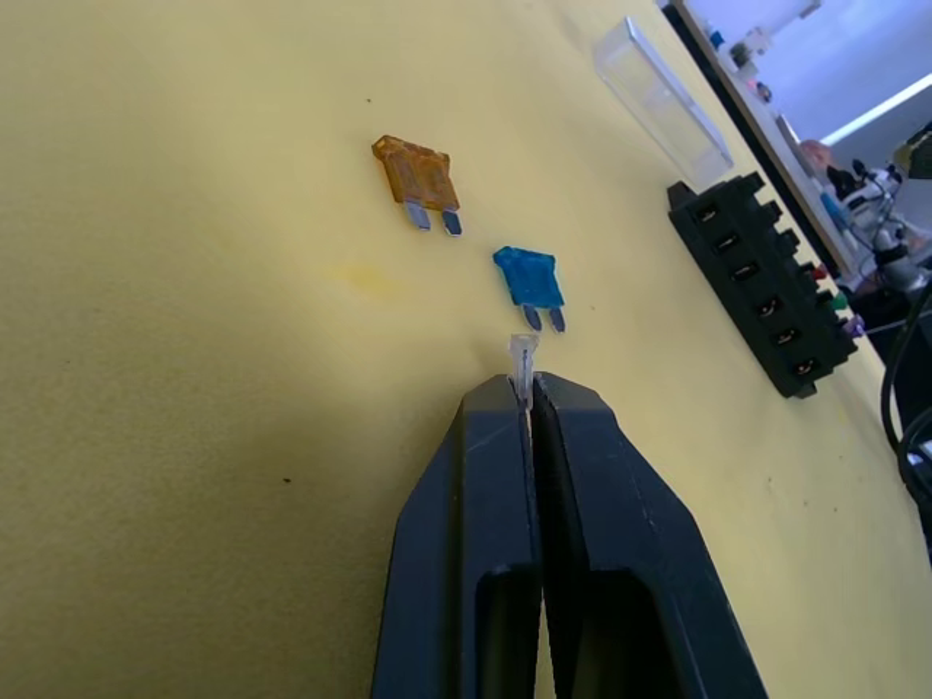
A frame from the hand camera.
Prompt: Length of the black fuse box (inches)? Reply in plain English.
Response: close to 4.1 inches

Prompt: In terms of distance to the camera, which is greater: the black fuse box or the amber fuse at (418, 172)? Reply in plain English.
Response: The black fuse box.

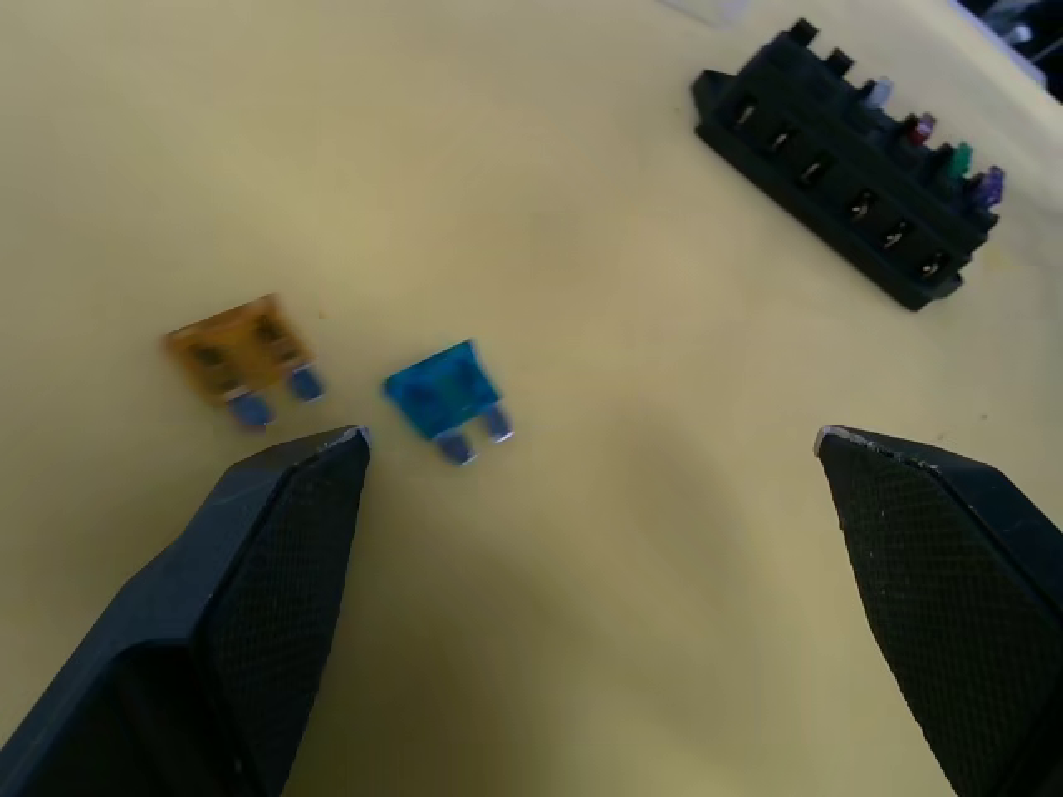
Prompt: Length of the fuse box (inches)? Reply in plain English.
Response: close to 3.7 inches

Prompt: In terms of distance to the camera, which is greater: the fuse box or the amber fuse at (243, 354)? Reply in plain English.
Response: The fuse box.

